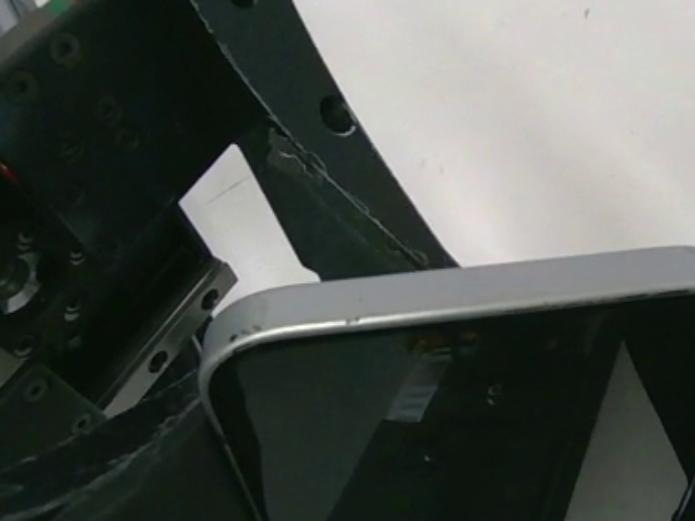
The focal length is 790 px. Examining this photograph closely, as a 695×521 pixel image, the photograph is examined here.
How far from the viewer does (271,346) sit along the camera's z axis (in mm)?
95

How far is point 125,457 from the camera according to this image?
88 millimetres

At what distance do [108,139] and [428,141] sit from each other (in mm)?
299

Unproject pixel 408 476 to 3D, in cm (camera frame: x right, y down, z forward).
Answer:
(0.8, 3.0, 11.3)

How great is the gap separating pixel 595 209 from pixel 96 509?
1.140ft

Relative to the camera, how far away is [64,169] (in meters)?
0.156

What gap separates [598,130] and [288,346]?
355 millimetres

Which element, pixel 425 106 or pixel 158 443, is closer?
pixel 158 443

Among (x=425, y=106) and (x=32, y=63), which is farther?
(x=425, y=106)

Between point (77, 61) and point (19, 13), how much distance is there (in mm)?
543

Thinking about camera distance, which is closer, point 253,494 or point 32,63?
point 253,494

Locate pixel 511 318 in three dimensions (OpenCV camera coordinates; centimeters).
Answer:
(1.9, 0.7, 9.1)

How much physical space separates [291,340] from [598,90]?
0.372m

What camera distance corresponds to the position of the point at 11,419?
0.568ft

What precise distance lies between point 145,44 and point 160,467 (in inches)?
3.62

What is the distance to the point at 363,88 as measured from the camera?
47.4cm

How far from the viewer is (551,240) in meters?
0.391

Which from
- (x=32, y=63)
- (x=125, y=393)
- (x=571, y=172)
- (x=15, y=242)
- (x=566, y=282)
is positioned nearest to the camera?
(x=566, y=282)

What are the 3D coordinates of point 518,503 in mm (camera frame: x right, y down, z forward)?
(26, 37, 119)

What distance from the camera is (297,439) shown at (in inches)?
4.14

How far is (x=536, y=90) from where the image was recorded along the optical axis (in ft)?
1.420

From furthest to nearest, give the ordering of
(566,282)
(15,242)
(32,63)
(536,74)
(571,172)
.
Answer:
(536,74), (571,172), (15,242), (32,63), (566,282)

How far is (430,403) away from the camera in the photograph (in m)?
0.103
